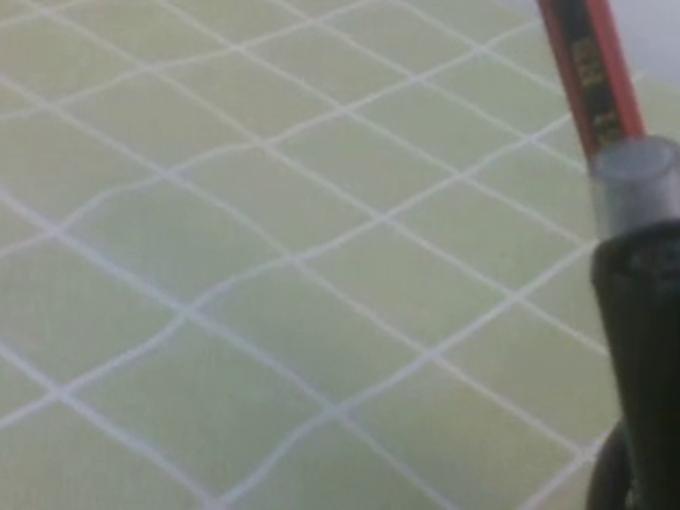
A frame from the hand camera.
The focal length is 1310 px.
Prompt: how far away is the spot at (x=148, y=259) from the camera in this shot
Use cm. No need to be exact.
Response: Roughly 35 centimeters from the viewpoint.

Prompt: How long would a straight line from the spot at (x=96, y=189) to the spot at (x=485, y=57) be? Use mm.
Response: The distance is about 168 millimeters.

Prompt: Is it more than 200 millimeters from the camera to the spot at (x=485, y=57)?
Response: yes

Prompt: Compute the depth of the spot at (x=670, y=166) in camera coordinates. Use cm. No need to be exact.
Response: Somewhere near 14 centimeters.

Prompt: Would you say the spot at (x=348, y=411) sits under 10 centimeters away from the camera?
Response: no

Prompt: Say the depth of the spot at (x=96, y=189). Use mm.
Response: Its depth is about 372 millimeters.

